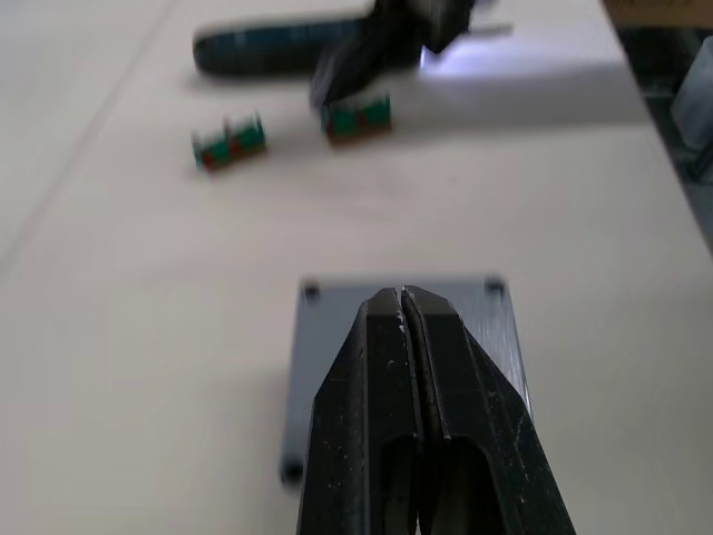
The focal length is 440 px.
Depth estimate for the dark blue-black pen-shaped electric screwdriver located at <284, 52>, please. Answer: 32.2 cm.
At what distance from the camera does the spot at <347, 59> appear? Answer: 28.7 cm.
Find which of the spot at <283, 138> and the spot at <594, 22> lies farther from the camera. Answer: The spot at <594, 22>.
